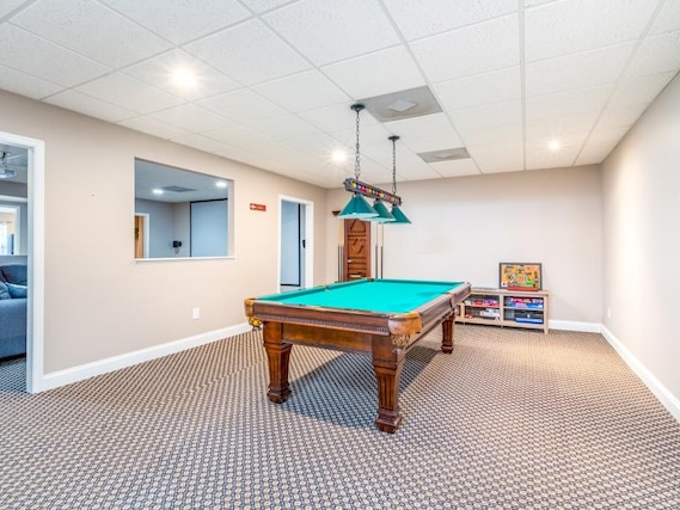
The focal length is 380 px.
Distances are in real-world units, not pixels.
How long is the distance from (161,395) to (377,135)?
3149 mm

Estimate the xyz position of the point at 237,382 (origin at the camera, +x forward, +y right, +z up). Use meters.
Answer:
(3.30, -0.91, -1.12)

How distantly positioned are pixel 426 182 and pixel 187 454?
5462mm

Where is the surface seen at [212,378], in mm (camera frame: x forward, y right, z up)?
(3403, -1167, -1120)

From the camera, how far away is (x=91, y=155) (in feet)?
11.2

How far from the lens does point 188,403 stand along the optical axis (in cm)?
284

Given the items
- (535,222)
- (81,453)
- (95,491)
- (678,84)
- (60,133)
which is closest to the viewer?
(95,491)

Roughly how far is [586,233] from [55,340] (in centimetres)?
643

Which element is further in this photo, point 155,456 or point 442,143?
point 442,143

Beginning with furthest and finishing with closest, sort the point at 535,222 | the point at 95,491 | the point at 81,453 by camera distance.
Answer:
the point at 535,222 → the point at 81,453 → the point at 95,491

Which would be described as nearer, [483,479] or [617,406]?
[483,479]

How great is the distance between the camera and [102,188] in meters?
3.51

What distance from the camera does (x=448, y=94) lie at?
9.74 feet

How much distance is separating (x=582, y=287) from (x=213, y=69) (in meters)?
5.49

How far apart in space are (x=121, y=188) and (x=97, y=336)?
4.74 ft

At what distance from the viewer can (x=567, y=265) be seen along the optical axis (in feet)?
18.3

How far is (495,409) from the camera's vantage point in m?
2.82

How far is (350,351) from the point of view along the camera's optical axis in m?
2.65

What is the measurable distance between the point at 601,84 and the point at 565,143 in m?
1.64

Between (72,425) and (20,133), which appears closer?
(72,425)

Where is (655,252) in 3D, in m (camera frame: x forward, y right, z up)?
(3.13, 2.55, 0.02)

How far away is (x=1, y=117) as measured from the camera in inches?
111

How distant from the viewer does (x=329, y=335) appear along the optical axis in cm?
270
